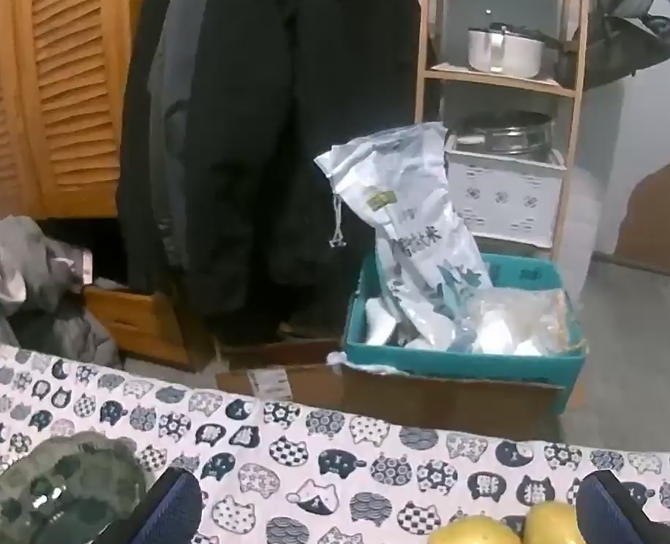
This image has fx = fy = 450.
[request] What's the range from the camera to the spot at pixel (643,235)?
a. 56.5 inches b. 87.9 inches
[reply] a. 56.5 inches
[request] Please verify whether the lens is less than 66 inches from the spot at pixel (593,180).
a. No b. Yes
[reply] b. Yes
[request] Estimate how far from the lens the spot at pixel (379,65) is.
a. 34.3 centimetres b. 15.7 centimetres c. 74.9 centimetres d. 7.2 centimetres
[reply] c. 74.9 centimetres
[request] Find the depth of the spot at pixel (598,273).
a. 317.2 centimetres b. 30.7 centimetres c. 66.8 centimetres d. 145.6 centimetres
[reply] d. 145.6 centimetres
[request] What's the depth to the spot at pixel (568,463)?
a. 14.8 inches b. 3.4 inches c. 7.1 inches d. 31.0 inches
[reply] a. 14.8 inches
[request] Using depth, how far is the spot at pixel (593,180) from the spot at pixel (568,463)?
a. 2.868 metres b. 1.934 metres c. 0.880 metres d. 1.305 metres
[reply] c. 0.880 metres
